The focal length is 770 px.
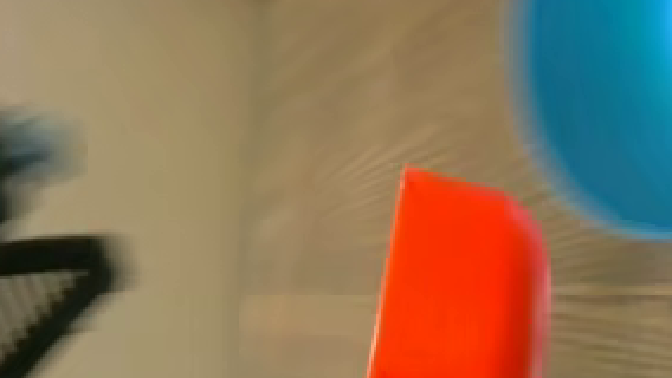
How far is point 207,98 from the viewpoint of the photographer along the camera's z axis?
0.962 meters

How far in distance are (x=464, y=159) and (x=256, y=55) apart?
0.550 meters

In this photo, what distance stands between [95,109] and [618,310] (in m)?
0.710

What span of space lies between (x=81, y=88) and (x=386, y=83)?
0.434m

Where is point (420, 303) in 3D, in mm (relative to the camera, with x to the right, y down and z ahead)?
(13, 18, 117)

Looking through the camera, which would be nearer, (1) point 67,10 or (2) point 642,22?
(2) point 642,22

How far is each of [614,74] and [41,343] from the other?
0.682 feet

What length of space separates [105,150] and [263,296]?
258mm

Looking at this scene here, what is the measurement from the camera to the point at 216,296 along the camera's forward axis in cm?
94.8

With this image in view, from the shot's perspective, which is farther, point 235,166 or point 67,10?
point 235,166

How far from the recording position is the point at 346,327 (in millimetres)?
622

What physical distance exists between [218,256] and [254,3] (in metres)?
0.319

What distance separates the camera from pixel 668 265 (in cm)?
32.0

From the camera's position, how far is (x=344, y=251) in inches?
25.68

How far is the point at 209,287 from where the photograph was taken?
37.21 inches

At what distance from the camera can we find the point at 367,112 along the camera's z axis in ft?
2.128

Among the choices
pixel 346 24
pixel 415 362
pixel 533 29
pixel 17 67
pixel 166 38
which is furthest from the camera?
pixel 166 38

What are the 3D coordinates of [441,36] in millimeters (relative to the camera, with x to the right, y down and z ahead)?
(75, -106, 550)

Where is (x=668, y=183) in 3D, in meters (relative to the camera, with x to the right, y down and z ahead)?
(0.105, -0.002, 0.238)

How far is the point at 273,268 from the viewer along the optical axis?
2.707ft

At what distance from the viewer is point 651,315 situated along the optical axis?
0.324 metres

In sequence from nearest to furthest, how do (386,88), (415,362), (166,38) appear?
(415,362) < (386,88) < (166,38)

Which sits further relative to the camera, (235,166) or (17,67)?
(235,166)
